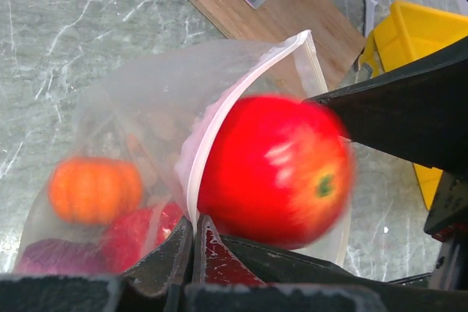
[request] how wide the orange pumpkin at 95,189 is in centimetres? Roughly is fine. Spell it out.
[reply] six centimetres
[request] Say the depth of the orange pumpkin at 95,189. Report lengths in centimetres. Roughly is fine. Spell it out.
[reply] twenty-seven centimetres
[request] How long do you think the orange pumpkin at 95,189 is in centimetres? Roughly is fine. Spell it out.
[reply] eight centimetres
